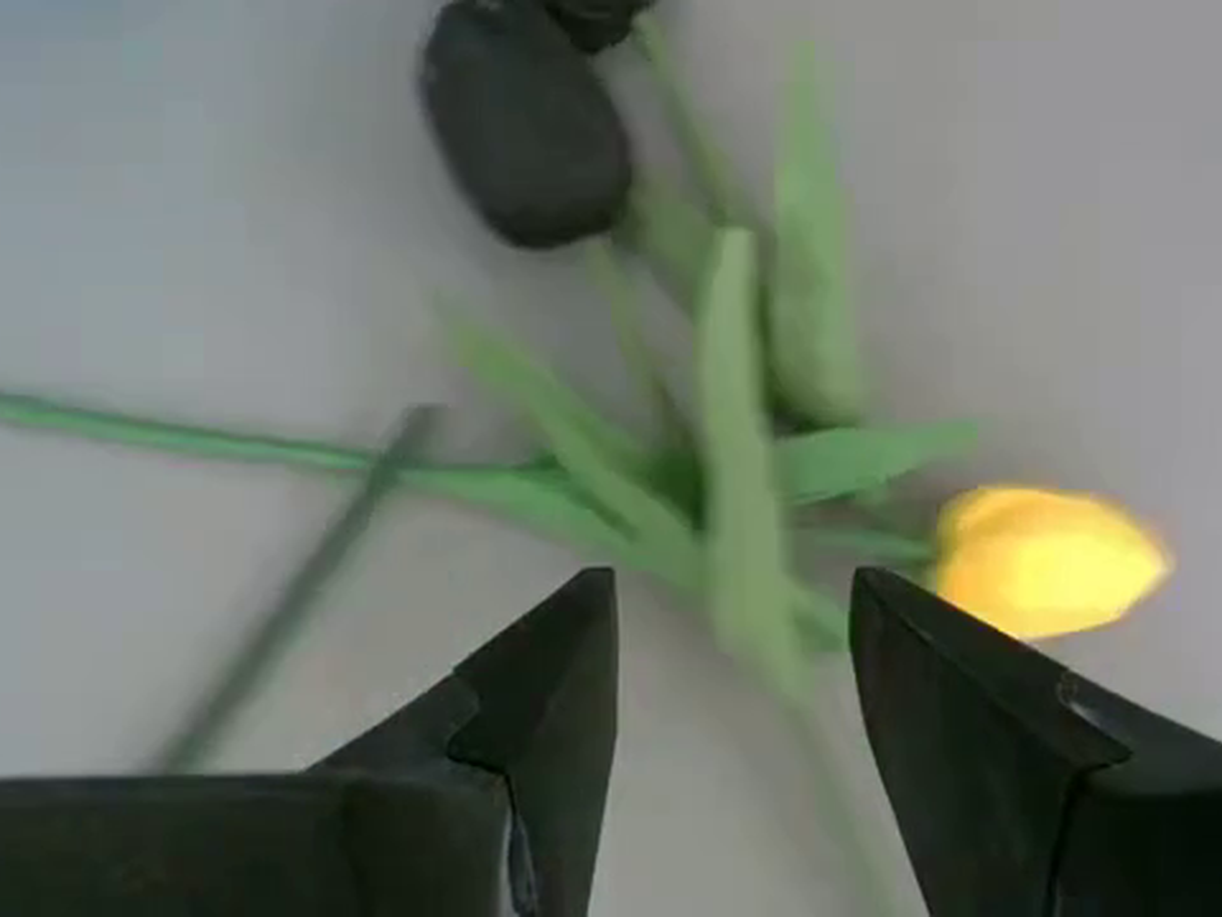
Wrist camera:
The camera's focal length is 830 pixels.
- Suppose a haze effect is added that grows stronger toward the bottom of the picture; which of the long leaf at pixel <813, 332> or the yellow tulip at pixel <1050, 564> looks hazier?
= the yellow tulip
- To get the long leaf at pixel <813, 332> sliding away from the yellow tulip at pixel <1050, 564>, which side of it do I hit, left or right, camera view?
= right
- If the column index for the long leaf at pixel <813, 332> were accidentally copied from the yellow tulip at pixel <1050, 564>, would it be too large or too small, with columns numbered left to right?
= too large
